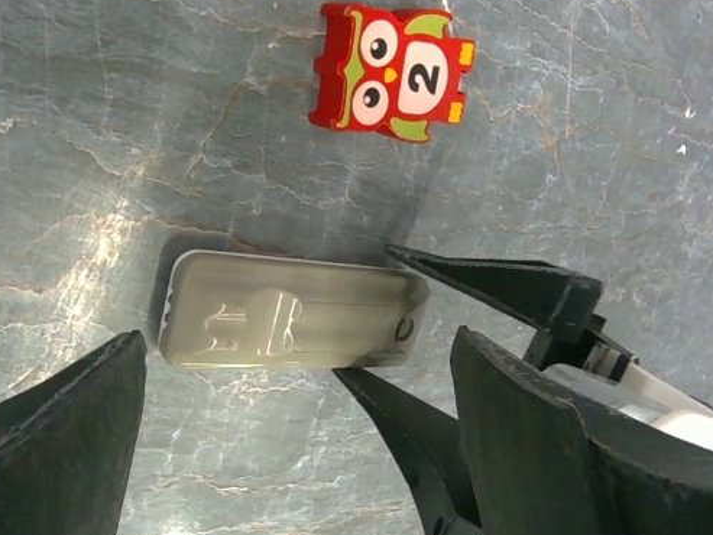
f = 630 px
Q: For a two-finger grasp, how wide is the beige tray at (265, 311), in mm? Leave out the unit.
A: 47
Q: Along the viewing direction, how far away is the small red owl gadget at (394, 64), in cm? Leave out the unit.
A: 25.2
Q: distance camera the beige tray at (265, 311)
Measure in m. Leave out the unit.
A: 0.256
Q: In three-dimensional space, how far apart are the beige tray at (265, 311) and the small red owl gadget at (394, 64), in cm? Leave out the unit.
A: 11.3
